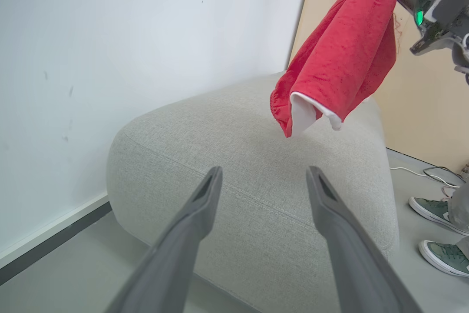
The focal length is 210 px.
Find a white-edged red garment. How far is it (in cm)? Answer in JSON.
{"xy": [336, 65], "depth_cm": 23.1}
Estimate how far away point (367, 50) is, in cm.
23.5
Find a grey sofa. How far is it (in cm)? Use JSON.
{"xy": [254, 174], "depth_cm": 33.8}
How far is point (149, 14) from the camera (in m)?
0.472
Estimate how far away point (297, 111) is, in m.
0.257
